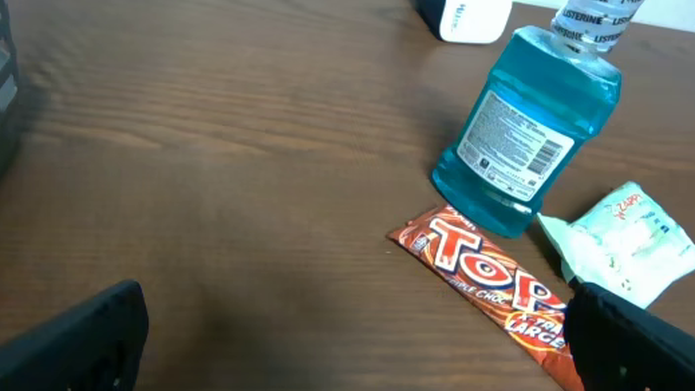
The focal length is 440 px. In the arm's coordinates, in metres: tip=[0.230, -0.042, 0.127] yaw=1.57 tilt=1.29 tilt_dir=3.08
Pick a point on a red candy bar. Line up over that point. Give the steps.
Red candy bar: pixel (445, 240)
Going straight down, the gripper lands: below the image
Offset right in the image: about 0.087 m
Offset up in the image: about 0.116 m
Image right, in the arm's axes = (cos(yaw), sin(yaw)) = (cos(1.57), sin(1.57)) = (0.001, 1.000)
Image up, in the arm's axes = (-sin(yaw), cos(yaw)) = (-1.000, 0.001)
Move = offset right * image right + offset up * image up = 0.087 * (0.001, 1.000) + 0.116 * (-1.000, 0.001) = (-0.116, 0.087) m
Target = tip + move = (0.230, -0.042) + (-0.116, 0.087) = (0.114, 0.045) m
Distance to move = sqrt((-0.116)^2 + 0.087^2) = 0.145 m
Lined up to begin with (within 0.02 m)? 0.145 >= 0.02, so no
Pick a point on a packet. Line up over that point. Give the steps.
Packet: pixel (626, 248)
Going straight down, the gripper lands: below the image
Offset right in the image: about 0.213 m
Offset up in the image: about 0.123 m
Image right, in the arm's axes = (cos(yaw), sin(yaw)) = (cos(1.57), sin(1.57)) = (0.001, 1.000)
Image up, in the arm's axes = (-sin(yaw), cos(yaw)) = (-1.000, 0.001)
Move = offset right * image right + offset up * image up = 0.213 * (0.001, 1.000) + 0.123 * (-1.000, 0.001) = (-0.123, 0.213) m
Target = tip + move = (0.230, -0.042) + (-0.123, 0.213) = (0.107, 0.171) m
Distance to move = sqrt((-0.123)^2 + 0.213^2) = 0.246 m
Lined up to begin with (within 0.02 m)? 0.246 >= 0.02, so no
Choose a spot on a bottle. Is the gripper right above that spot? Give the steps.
Bottle: pixel (548, 98)
Going straight down, the gripper lands: below the image
Offset right in the image: about 0.117 m
Offset up in the image: about 0.152 m
Image right, in the arm's axes = (cos(yaw), sin(yaw)) = (cos(1.57), sin(1.57)) = (0.001, 1.000)
Image up, in the arm's axes = (-sin(yaw), cos(yaw)) = (-1.000, 0.001)
Move = offset right * image right + offset up * image up = 0.117 * (0.001, 1.000) + 0.152 * (-1.000, 0.001) = (-0.152, 0.117) m
Target = tip + move = (0.230, -0.042) + (-0.152, 0.117) = (0.078, 0.075) m
Distance to move = sqrt((-0.152)^2 + 0.117^2) = 0.192 m
Lined up (within 0.02 m)? 0.192 >= 0.02, so no
